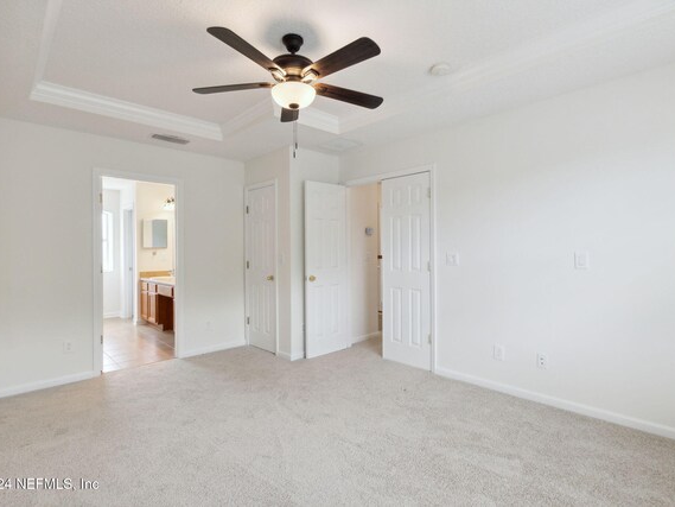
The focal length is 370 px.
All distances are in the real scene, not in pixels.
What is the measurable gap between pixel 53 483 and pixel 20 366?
191 centimetres

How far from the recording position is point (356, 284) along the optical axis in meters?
4.90

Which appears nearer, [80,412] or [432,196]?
[80,412]

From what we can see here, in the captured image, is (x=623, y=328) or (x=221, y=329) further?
(x=221, y=329)

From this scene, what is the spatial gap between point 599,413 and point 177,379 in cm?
362

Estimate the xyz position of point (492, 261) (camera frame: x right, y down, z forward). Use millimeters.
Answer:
(1376, 73, 3259)

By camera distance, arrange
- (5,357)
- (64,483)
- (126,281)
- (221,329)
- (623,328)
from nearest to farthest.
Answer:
(64,483)
(623,328)
(5,357)
(221,329)
(126,281)

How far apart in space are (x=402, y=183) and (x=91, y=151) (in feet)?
10.5

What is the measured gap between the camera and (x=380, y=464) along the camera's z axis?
2.17 m

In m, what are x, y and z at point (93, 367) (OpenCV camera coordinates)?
(-2.45, 1.15, 3.82)

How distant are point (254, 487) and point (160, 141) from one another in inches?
139

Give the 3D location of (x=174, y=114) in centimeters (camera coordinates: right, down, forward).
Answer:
(-156, -134, 365)

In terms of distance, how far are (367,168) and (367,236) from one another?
1.04m

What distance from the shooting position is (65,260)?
12.1 feet

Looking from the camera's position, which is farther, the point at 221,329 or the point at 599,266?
the point at 221,329

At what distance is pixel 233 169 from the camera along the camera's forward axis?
4.89 meters

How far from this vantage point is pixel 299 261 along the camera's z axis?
4362mm

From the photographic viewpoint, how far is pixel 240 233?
496 centimetres

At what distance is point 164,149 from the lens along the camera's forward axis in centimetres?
432

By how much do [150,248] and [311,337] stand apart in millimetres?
4040

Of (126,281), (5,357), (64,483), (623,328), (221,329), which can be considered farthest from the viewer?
(126,281)

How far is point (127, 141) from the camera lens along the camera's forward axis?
4059 mm

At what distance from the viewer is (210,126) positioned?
393cm
